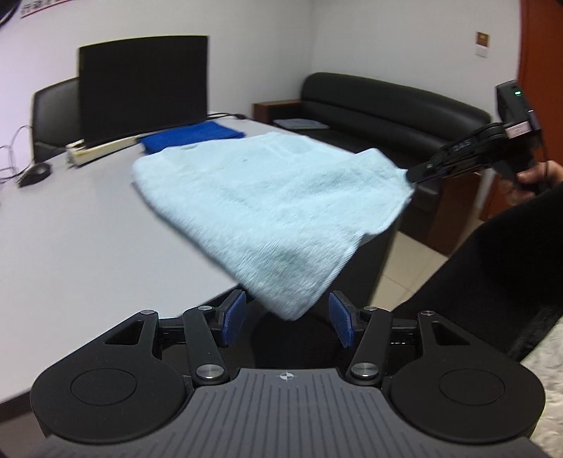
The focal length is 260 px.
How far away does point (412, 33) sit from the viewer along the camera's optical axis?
4.868ft

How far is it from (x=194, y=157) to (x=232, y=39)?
1.974 meters

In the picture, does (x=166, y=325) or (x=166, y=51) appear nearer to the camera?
(x=166, y=325)

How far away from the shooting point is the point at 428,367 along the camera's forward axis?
56mm

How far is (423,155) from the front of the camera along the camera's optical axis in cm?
154.5

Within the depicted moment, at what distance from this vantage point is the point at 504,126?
0.629ft

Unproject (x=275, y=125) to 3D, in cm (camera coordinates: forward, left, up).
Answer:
(203.8, 11.1, 85.9)

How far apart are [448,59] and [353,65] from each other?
35.21 inches

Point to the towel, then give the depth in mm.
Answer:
[267,197], 263 mm

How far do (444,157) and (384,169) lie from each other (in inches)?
3.15

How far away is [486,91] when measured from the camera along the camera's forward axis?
129.5cm

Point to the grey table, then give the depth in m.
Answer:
(70, 254), 0.194 m

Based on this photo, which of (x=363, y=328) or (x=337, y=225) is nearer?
(x=363, y=328)

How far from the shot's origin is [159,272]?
0.187 m

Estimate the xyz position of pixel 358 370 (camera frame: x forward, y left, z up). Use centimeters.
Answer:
(5.9, -1.8, -3.5)

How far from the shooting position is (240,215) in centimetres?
23.5

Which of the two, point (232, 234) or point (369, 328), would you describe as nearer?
point (369, 328)

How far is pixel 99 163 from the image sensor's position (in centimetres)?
39.6

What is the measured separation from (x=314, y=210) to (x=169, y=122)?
1.508 ft
